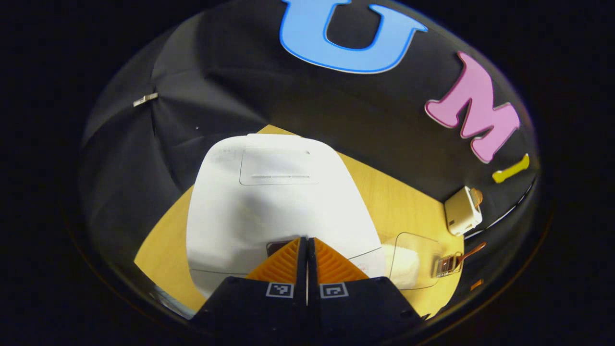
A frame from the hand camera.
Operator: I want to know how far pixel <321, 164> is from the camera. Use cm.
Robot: 26.5 cm.
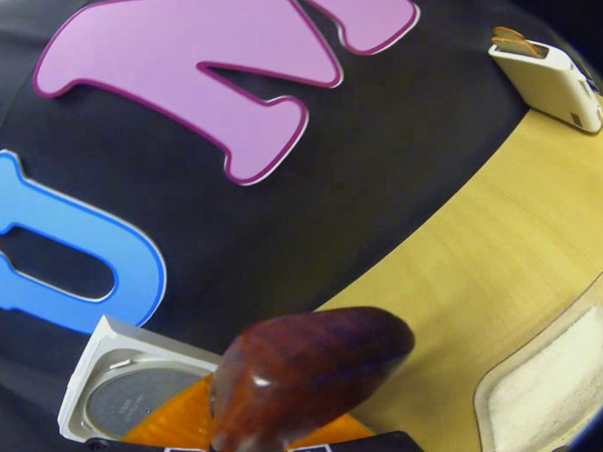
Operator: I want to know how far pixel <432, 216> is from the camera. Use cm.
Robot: 50.8 cm.
